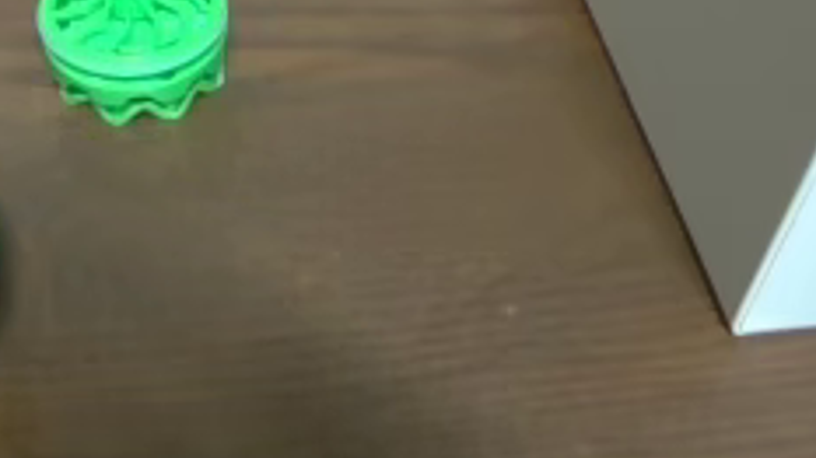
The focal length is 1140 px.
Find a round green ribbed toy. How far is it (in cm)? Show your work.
Position in the image: (131, 12)
Edges: (43, 34), (225, 34)
Apparent size = 225 - 43 = 182 px
Real size ≈ 4.9 cm
Depth = focal length × real size / apparent size = 1140 × 4.9 / 182 = 30.7 cm
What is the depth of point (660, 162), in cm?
30.2
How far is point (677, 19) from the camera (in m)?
0.283
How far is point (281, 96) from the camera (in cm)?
32.2
